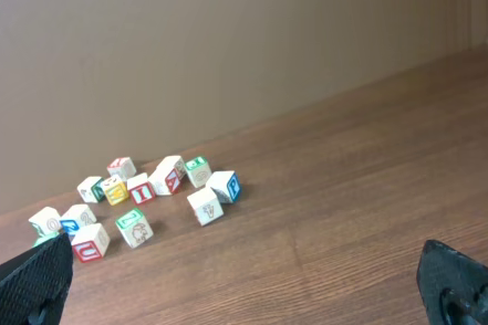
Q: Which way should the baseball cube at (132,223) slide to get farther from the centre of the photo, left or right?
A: left
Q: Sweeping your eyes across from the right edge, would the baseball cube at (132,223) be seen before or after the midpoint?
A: after
